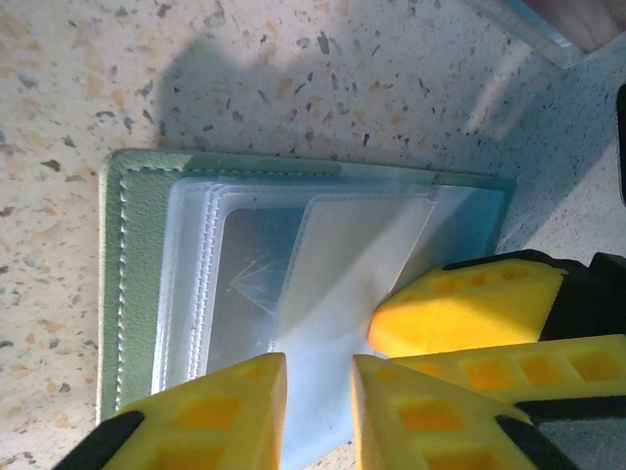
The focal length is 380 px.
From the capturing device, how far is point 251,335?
10.4cm

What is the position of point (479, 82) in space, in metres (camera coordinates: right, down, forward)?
(0.058, -0.052, 0.131)

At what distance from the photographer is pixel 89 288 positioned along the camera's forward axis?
79 millimetres

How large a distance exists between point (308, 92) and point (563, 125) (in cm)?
15.2

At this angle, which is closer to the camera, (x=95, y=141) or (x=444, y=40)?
(x=95, y=141)

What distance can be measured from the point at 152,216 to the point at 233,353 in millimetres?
45

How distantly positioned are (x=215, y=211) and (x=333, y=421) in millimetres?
103

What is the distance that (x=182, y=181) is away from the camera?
7.9 centimetres

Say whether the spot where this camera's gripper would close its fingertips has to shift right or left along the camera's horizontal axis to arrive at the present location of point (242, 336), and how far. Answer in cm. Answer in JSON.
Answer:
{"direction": "left", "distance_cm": 2.0}

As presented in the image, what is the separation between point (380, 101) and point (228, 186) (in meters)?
0.05

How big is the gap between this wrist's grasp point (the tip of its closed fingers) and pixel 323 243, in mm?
36

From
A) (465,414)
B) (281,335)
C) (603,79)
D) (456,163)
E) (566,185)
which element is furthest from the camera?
(566,185)

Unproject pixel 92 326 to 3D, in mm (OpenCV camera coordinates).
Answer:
(-48, 20, 82)

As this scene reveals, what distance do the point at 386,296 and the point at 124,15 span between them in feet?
0.36

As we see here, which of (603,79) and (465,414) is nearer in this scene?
(465,414)

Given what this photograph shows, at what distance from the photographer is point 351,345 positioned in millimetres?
135

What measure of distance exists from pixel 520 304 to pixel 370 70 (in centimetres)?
8.8

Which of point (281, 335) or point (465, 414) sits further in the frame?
point (281, 335)

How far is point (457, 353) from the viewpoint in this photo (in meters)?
0.10

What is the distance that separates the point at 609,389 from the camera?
0.260 feet

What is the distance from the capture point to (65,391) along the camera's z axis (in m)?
0.08

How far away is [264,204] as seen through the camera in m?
0.09

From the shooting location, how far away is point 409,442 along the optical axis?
57 millimetres

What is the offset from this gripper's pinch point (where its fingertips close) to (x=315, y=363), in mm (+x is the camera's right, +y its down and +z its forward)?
(0, 8, 32)

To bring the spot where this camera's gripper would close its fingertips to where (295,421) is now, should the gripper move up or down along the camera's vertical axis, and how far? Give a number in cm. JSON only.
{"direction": "down", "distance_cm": 3.0}

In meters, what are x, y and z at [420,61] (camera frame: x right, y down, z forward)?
(0.031, -0.051, 0.111)

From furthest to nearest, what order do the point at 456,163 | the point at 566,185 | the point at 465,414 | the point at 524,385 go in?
the point at 566,185 > the point at 456,163 > the point at 524,385 > the point at 465,414
